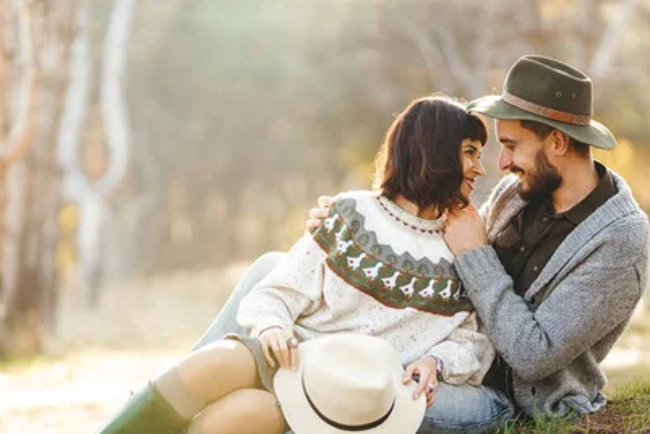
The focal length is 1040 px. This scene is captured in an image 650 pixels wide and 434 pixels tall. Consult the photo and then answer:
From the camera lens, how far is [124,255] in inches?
1208

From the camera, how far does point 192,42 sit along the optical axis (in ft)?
94.9

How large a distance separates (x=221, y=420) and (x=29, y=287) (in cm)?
1160

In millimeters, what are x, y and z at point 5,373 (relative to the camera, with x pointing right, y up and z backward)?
(-3317, -1624, -10727)

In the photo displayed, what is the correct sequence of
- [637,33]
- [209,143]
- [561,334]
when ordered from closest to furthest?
[561,334], [637,33], [209,143]

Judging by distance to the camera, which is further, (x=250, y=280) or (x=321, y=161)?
(x=321, y=161)

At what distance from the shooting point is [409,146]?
4237mm

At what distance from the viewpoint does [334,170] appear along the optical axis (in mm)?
33305

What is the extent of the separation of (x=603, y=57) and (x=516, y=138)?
13892mm

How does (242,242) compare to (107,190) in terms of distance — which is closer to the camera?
(107,190)

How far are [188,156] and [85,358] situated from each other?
800 inches

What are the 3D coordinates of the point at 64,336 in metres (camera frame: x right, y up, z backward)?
(-4.12, -1.88, -16.32)

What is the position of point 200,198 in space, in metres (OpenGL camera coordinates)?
(-4.05, 0.60, -33.75)

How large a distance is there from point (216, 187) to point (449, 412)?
30413mm

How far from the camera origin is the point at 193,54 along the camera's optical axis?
29165mm

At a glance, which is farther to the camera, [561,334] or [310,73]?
[310,73]

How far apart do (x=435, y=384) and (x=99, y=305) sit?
19.4 m

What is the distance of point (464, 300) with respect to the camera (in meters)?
4.25

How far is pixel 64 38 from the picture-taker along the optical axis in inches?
579

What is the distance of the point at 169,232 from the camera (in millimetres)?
32991

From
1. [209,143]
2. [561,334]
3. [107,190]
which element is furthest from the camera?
[209,143]

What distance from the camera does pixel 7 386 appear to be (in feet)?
32.0

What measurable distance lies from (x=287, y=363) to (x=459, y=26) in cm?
1991
